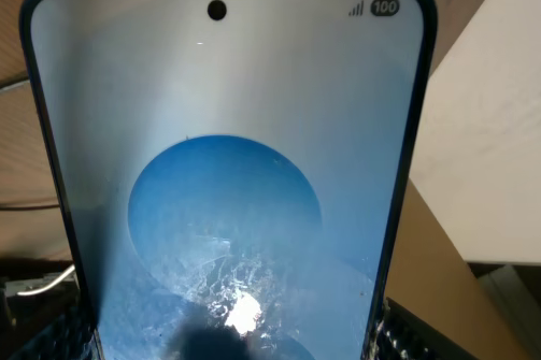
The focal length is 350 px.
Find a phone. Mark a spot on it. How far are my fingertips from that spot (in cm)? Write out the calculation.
Where the fingertips would meet: pixel (229, 313), depth ≈ 9.5 cm
Phone: pixel (228, 104), depth ≈ 6.8 cm
Forward = object depth - fingertip depth = 6.8 - 9.5 = -2.7 cm
Right of the fingertips ≈ 0.0 cm
Down from the fingertips ≈ -5.0 cm
Total distance = √(forward² + right² + down²) = √((-2.7)² + 0.0² + (-5.0)²) = 5.7 cm
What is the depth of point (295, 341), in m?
0.086
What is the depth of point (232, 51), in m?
0.064
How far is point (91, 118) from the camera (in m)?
0.071
